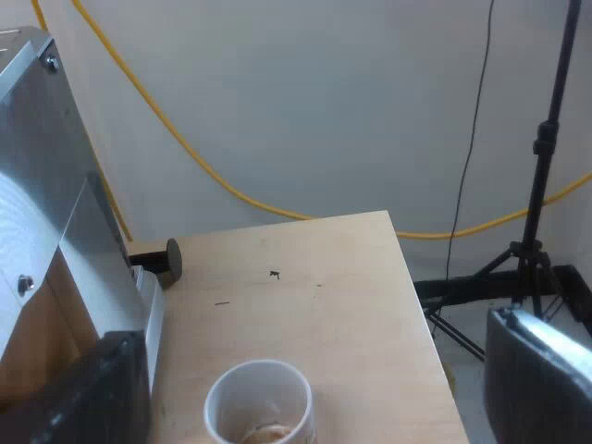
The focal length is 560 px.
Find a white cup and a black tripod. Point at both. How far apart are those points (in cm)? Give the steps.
White cup: at (222, 396), depth ≈ 43.8 cm
Black tripod: at (541, 185), depth ≈ 104.3 cm
Gap in the image plane ≈ 54.1 cm
Depth gap = 104.3 - 43.8 = 60.5 cm
Distance = √(gap in the image plane² + depth gap²) = √(54.1² + 60.5²) = 81.2 cm
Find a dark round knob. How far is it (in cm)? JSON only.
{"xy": [168, 261], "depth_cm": 64.9}
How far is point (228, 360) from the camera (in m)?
0.57
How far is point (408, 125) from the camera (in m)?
1.11
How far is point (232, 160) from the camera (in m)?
1.16
